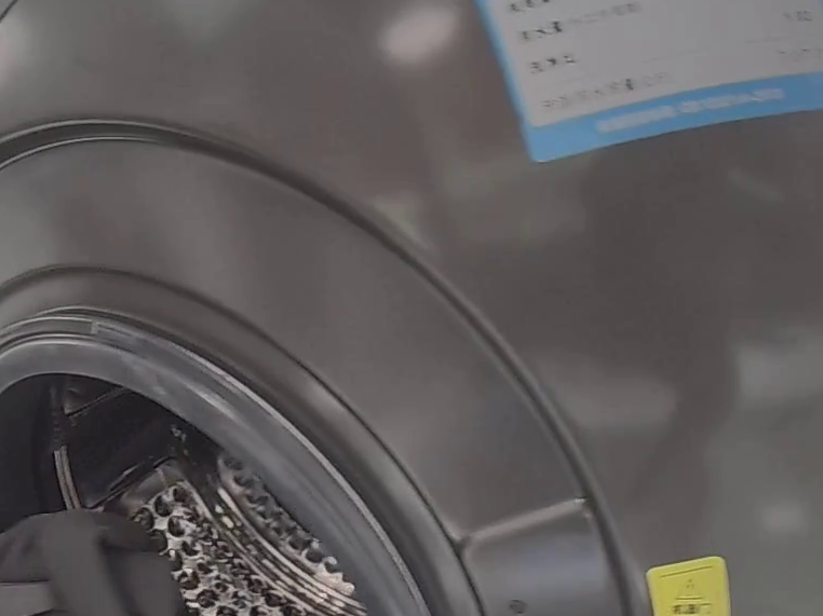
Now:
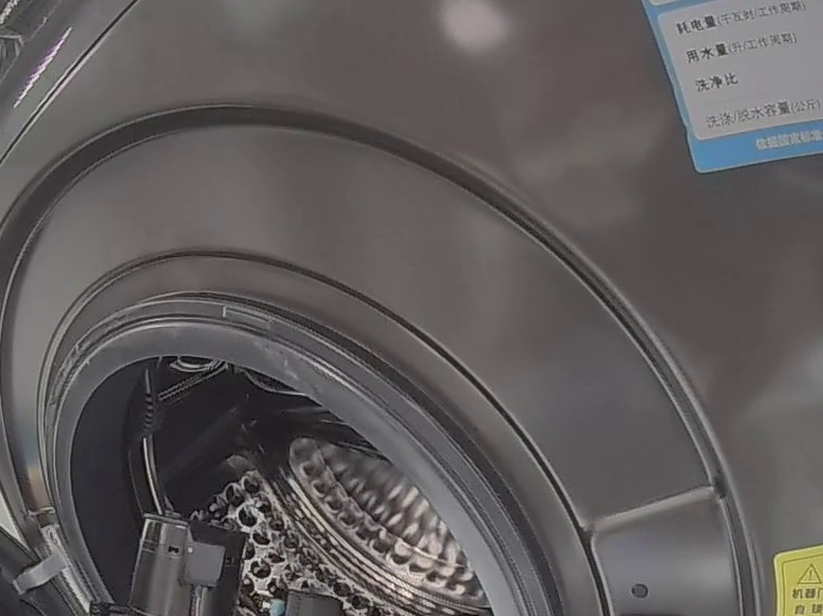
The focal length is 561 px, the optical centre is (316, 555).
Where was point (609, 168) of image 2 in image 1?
[449, 166]
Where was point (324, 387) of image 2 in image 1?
[190, 402]
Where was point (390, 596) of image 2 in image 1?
[322, 605]
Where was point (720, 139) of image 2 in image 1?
[558, 125]
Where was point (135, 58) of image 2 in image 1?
[5, 76]
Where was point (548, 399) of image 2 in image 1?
[407, 411]
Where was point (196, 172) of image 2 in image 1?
[65, 188]
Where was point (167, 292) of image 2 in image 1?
[45, 310]
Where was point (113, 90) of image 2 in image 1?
out of view
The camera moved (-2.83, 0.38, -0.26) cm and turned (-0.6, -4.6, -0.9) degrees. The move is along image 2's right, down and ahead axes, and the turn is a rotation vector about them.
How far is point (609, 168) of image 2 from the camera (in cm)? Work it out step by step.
Match in image 1: (449, 166)
Lens distortion: too large to triangulate
Depth by eye ≈ 10.2 cm
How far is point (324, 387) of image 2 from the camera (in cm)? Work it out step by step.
Match in image 1: (190, 402)
Lens distortion: small
Without the rotation = (190, 402) rotated by (0.6, 4.6, 0.9) degrees = (239, 396)
Shift in x = 239 − 324 = -85 px
Pixels from centre = 239 − 316 = -77 px
Depth = (focal length × move right − pixels from centre × move ahead) / shift = (561 × (-2.83) − (-77) × (-0.26)) / (-85) = (-1587.63 − 20.02) / (-85) = -1607.65 / (-85) = 18.9 cm
